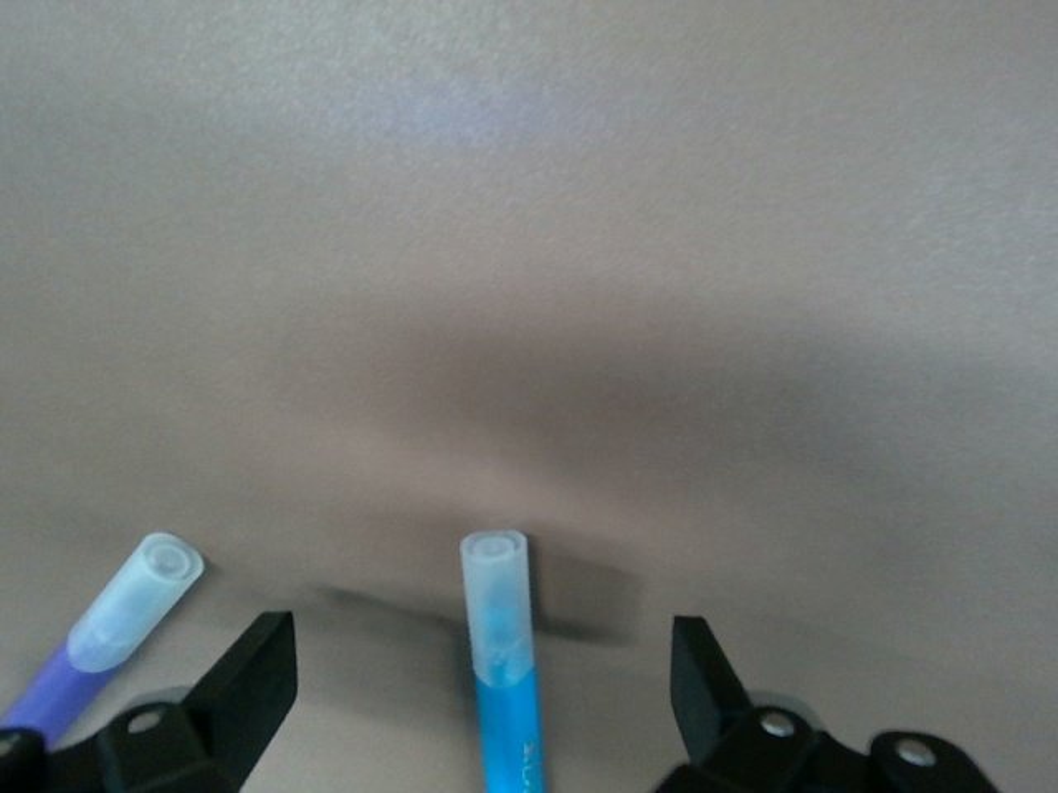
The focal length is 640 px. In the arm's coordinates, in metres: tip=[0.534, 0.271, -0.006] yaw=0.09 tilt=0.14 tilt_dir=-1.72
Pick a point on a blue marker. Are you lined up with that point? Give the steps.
Blue marker: pixel (500, 653)
Where the gripper would land: (490, 631)
Error right in the picture ≈ 0.003 m
Error up in the picture ≈ 0.001 m
Picture right, in the arm's axes = (cos(yaw), sin(yaw)) = (cos(0.09), sin(0.09)) = (0.996, 0.090)
Picture up, in the arm's axes = (-sin(yaw), cos(yaw)) = (-0.090, 0.996)
Move = error right × picture right + error up × picture up = 0.003 × (0.996, 0.090) + 0.001 × (-0.090, 0.996) = (0.003, 0.001) m
New position = tip + move = (0.534, 0.271) + (0.003, 0.001) = (0.537, 0.272) m
Length of the move = √(0.003² + 0.001²) = 0.003 m
Lined up (within 0.02 m)? 0.003 < 0.02, so yes
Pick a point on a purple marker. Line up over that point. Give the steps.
Purple marker: pixel (104, 641)
Where the gripper would land: (490, 631)
Error right in the picture ≈ -0.093 m
Error up in the picture ≈ 0.004 m
Picture right, in the arm's axes = (cos(yaw), sin(yaw)) = (cos(0.09), sin(0.09)) = (0.996, 0.090)
Picture up, in the arm's axes = (-sin(yaw), cos(yaw)) = (-0.090, 0.996)
Move = error right × picture right + error up × picture up = -0.093 × (0.996, 0.090) + 0.004 × (-0.090, 0.996) = (-0.093, -0.004) m
New position = tip + move = (0.534, 0.271) + (-0.093, -0.004) = (0.441, 0.267) m
Length of the move = √((-0.093)² + (-0.004)²) = 0.093 m
Lined up to begin with (within 0.02 m)? 0.093 ≥ 0.02, so no
